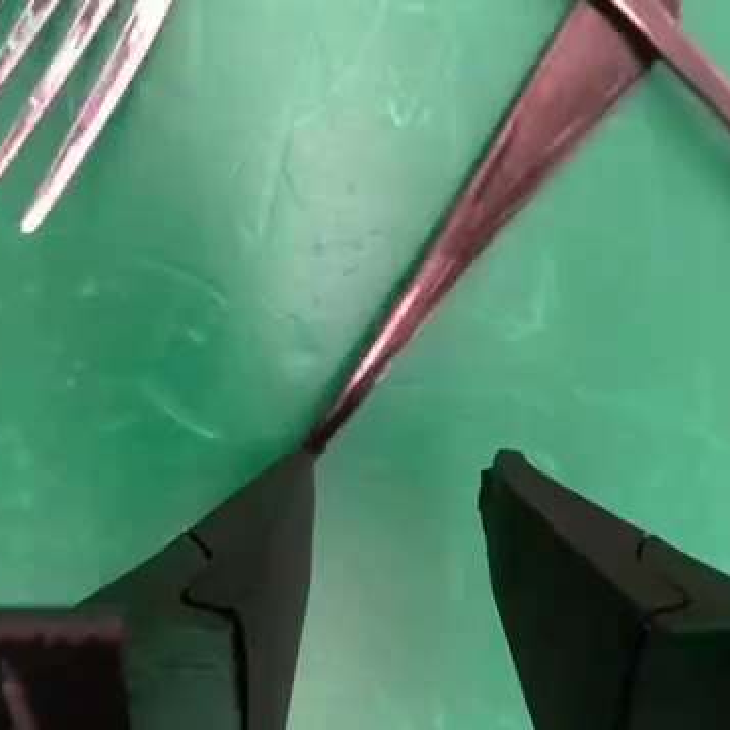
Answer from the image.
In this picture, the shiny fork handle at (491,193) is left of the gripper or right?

Right

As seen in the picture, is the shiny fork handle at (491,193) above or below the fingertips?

Above

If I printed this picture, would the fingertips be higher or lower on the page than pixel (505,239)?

Lower

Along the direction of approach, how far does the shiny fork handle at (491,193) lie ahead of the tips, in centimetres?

2.8cm

